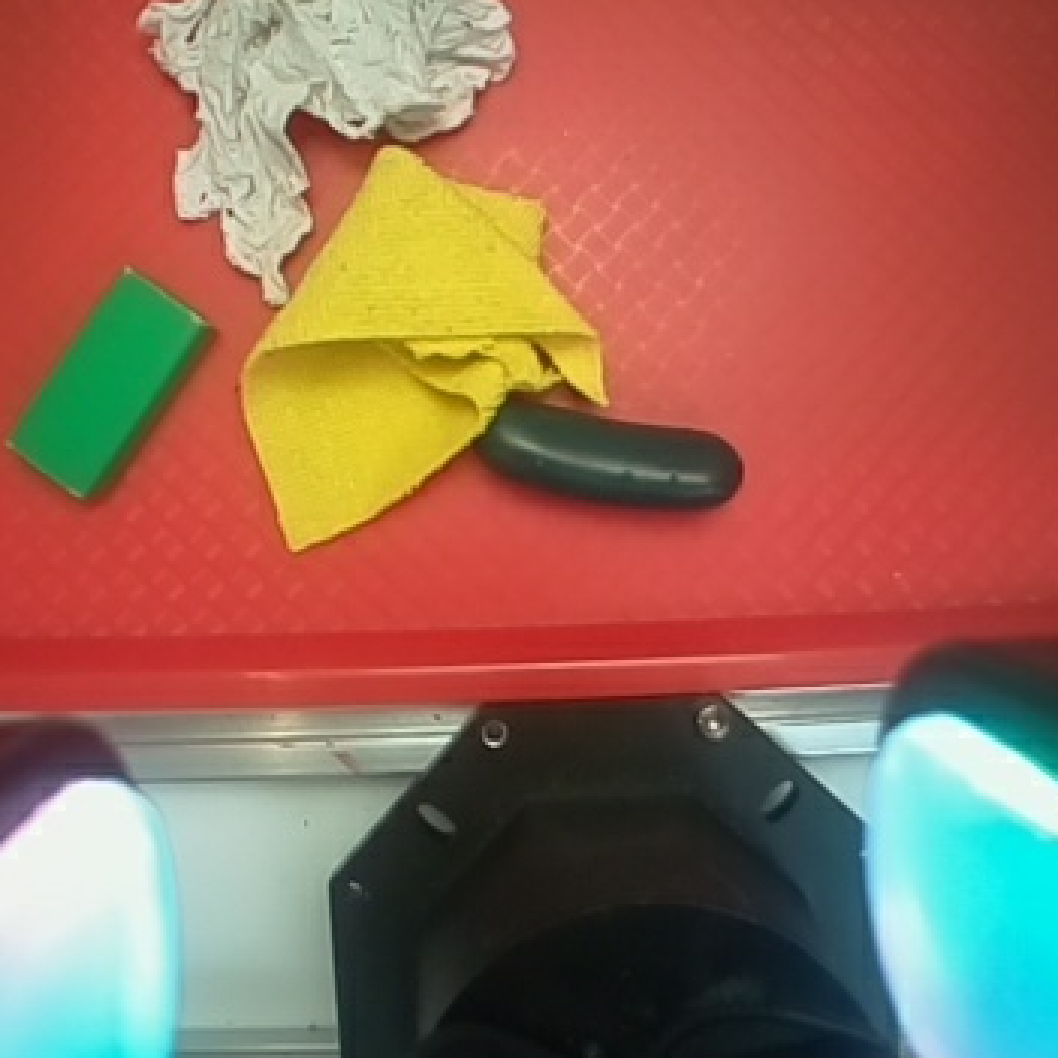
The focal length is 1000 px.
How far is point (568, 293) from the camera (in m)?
0.289
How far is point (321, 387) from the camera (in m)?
0.271
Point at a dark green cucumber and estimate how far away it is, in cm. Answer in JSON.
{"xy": [610, 459], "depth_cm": 26.2}
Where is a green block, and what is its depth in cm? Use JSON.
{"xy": [113, 384], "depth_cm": 27.1}
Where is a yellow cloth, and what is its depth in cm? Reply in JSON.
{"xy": [399, 342], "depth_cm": 26.0}
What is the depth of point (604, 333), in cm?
28.8
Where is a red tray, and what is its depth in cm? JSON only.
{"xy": [935, 155], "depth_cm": 29.5}
